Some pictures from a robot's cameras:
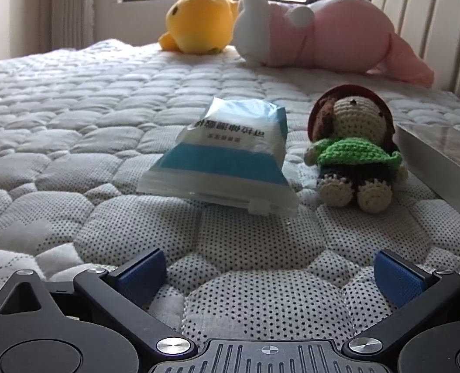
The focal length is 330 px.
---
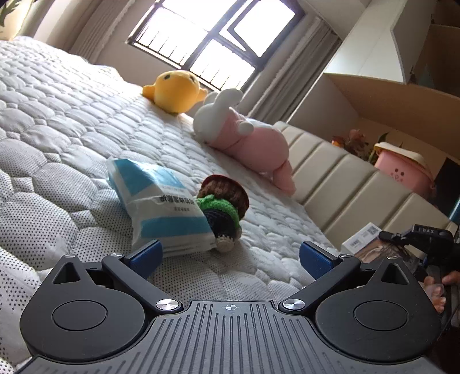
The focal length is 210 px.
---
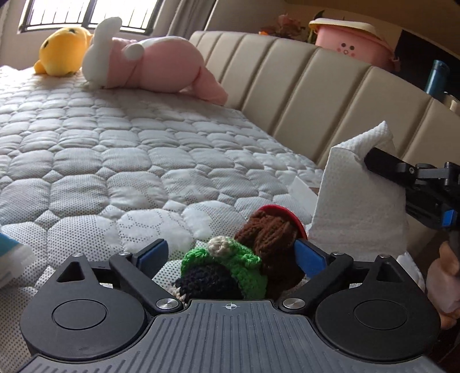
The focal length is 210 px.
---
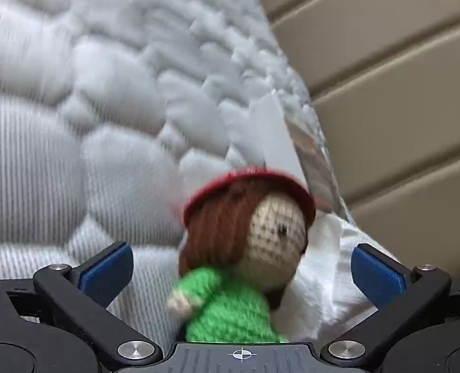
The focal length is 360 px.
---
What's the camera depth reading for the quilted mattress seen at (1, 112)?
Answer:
The depth is 13.3 cm.
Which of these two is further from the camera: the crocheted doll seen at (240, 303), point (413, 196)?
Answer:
I think point (413, 196).
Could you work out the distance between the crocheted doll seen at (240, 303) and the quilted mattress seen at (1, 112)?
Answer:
Best guess: 13.9 cm.
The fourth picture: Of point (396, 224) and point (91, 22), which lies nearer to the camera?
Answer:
It's point (91, 22).
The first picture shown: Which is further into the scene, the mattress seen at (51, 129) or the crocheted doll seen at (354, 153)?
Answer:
The mattress is more distant.
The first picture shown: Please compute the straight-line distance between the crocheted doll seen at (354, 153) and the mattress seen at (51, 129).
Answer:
About 32.3 cm, straight-line.
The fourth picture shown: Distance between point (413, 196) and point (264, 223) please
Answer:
About 38.5 cm apart.
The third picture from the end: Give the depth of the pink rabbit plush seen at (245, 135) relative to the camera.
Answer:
Its depth is about 73.6 cm.
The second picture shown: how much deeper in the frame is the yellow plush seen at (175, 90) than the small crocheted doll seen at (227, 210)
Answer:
Around 55.7 cm, I think.
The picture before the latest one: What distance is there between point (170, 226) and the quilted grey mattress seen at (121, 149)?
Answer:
I'd say 16.6 cm.
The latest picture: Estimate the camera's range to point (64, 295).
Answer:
The camera is 7.9 cm from point (64, 295).
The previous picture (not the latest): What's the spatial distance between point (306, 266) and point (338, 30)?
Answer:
~81.0 cm
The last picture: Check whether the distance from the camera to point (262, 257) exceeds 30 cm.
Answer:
no
